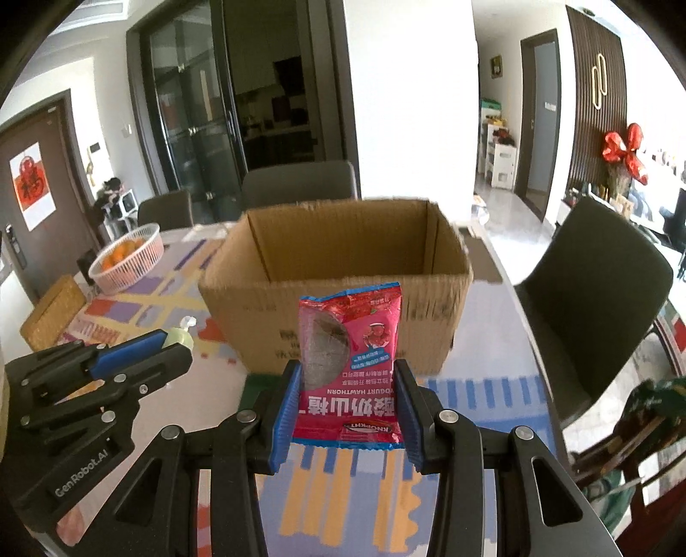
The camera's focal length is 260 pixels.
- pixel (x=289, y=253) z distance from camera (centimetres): 34.8
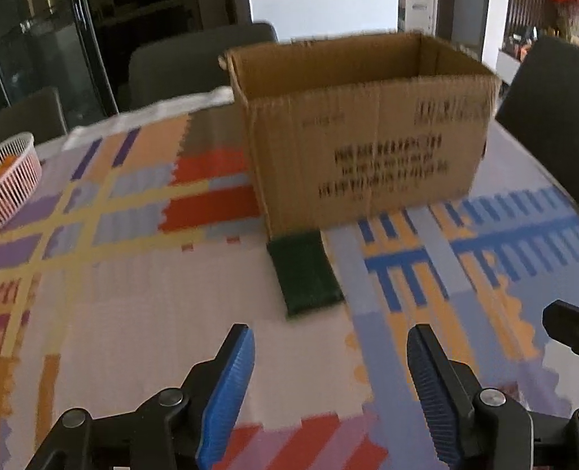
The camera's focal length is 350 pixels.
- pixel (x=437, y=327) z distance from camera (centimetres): 25.4
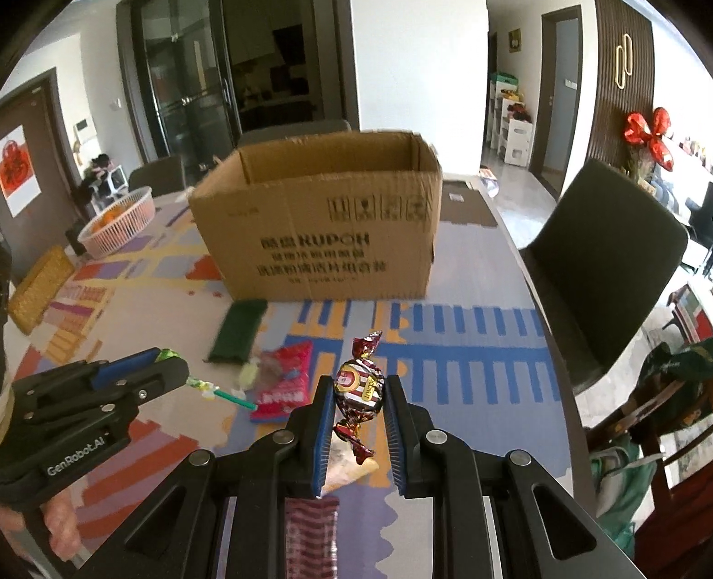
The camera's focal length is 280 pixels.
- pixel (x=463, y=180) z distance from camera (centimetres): 57.1
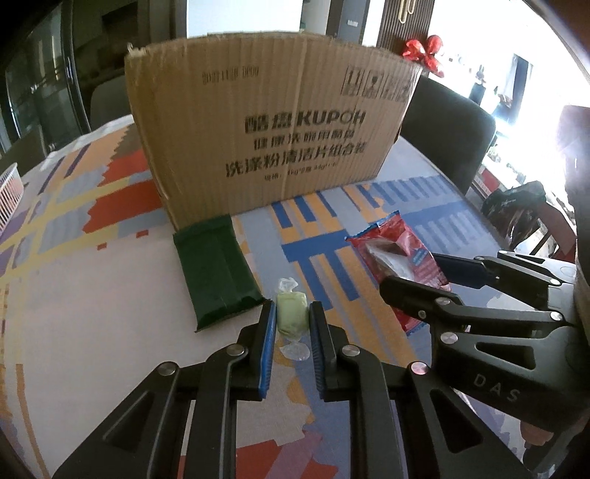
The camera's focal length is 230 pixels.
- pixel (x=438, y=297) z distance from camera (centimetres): 9.5
